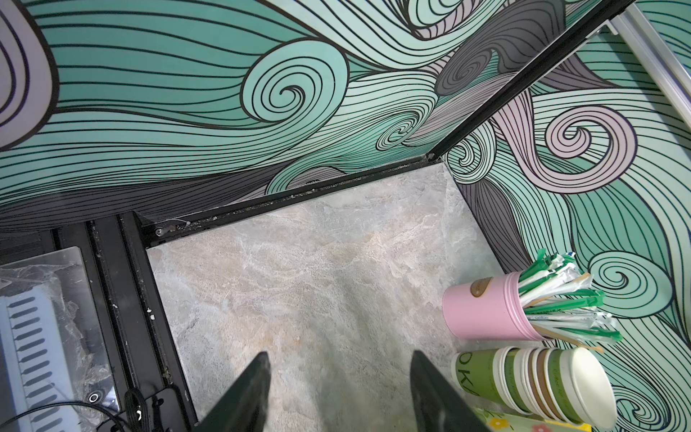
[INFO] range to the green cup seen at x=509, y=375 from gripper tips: 16.2 inches
